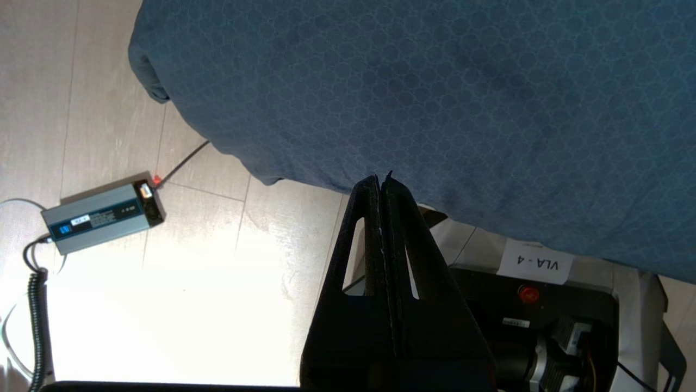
> I'm about to grab the grey power box. How wide is it?
I'd put it at 9.9 centimeters.
> Checking: how far is the blue-grey sheet from my camera right now?
Roughly 16.5 centimeters from the viewpoint.
> Please determine how far apart the grey power box at pixel column 117, row 213 and the blue-grey sheet at pixel column 515, row 99 are.
Roughly 78.8 centimeters in a straight line.
